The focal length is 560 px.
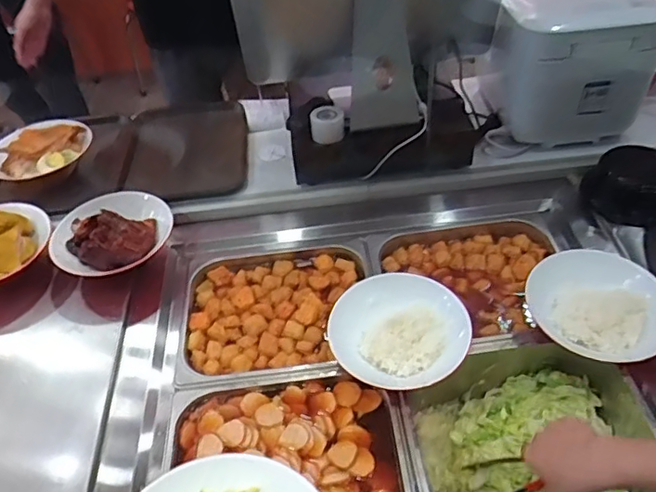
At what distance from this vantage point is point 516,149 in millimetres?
1102

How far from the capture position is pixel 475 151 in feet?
3.696

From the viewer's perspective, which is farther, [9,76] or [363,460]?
[9,76]

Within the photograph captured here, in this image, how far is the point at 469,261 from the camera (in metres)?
0.999

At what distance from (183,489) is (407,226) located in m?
0.660

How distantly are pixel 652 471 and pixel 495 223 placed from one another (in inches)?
22.48

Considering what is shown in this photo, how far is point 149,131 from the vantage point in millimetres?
1141

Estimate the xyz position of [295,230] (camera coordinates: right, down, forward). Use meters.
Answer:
(-0.060, -0.028, 1.040)

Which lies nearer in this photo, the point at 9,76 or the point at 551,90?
the point at 551,90

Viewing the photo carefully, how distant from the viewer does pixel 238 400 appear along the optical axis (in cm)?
81.5

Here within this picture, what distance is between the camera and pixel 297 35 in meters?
1.143

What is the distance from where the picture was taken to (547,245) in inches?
39.37

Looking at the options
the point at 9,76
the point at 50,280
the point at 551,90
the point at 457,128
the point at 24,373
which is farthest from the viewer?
the point at 9,76

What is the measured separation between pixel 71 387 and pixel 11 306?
1.509m

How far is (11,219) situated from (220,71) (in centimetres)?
77.7

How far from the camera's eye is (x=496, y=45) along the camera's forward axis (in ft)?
4.097

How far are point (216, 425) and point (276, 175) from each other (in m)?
0.485

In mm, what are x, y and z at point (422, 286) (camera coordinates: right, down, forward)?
(142, 61, 841)

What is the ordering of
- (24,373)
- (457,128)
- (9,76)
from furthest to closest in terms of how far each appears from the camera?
(9,76) → (24,373) → (457,128)

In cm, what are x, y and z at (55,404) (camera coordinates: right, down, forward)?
(-105.2, 61.0, 218.5)

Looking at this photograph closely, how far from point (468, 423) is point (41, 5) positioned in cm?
144.1

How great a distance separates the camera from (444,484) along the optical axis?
0.806m

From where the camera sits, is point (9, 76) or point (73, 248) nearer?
point (73, 248)
